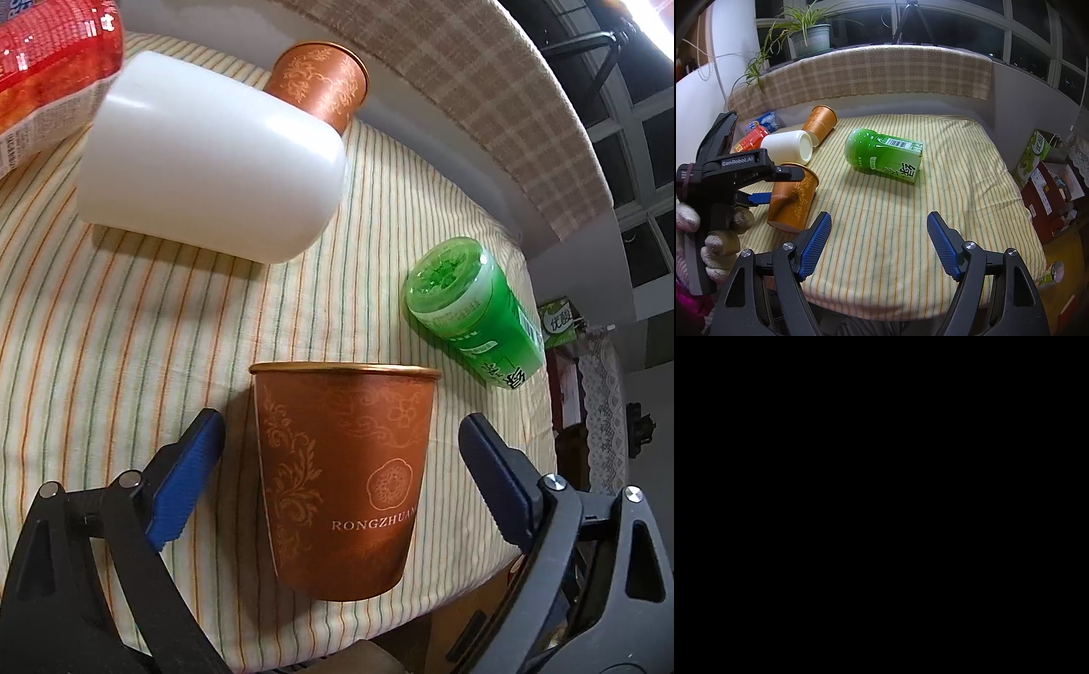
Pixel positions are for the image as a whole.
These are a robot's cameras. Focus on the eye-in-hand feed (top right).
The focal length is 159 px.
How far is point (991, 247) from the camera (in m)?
0.15
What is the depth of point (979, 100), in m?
0.36
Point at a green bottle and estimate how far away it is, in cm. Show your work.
Position in the image: (884, 158)
Edge pixels: (844, 145), (920, 163)
Apparent size = sqrt((920 - 844)**2 + (163 - 145)**2) = 78 px
Real size ~ 11.6 cm
Distance = focal length * real size / apparent size = 159 * 11.6 / 78 = 23.6 cm
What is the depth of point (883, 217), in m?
0.21
